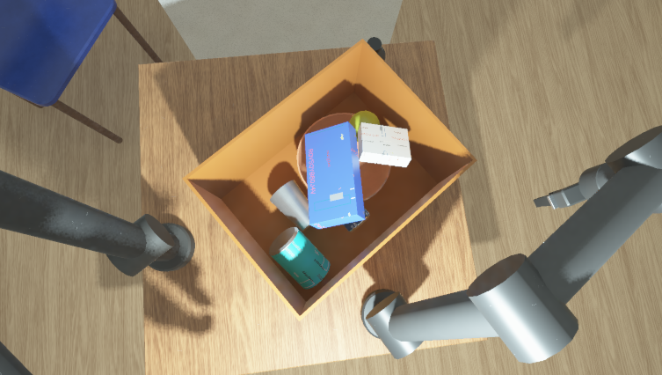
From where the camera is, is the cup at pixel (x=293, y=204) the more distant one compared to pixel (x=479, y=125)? No
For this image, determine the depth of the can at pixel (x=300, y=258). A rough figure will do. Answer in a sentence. The range from the camera to the can at pixel (x=300, y=258) is 30in.
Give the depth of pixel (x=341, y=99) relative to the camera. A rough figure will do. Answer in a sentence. Measured from the camera, pixel (x=341, y=99) is 35in away.
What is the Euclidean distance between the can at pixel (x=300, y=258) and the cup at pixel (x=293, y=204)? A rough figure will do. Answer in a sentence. From the can at pixel (x=300, y=258) to the cup at pixel (x=293, y=204) it is 4in.
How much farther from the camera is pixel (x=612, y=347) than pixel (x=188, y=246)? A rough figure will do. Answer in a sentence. The depth of pixel (x=612, y=347) minus the depth of pixel (x=188, y=246) comes out to 31in.
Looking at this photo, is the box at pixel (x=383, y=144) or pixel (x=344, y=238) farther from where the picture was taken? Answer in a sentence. Seen from the camera, of the box at pixel (x=383, y=144) and pixel (x=344, y=238) the further one is pixel (x=344, y=238).
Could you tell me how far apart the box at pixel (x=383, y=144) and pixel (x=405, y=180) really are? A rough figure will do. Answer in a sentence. The real-world distance between the box at pixel (x=383, y=144) and pixel (x=405, y=180) is approximately 7in.
